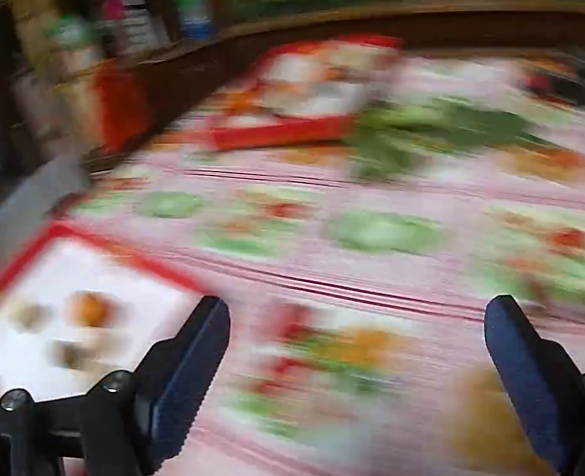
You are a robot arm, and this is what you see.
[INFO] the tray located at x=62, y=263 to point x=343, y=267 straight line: 30 cm
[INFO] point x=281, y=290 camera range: 29 cm
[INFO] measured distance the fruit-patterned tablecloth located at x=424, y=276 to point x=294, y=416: 12 cm
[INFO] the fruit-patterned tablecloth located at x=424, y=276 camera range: 26 cm
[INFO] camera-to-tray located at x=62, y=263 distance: 38 cm
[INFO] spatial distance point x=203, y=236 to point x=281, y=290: 11 cm
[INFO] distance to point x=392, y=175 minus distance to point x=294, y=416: 14 cm
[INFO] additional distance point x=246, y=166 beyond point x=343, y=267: 16 cm
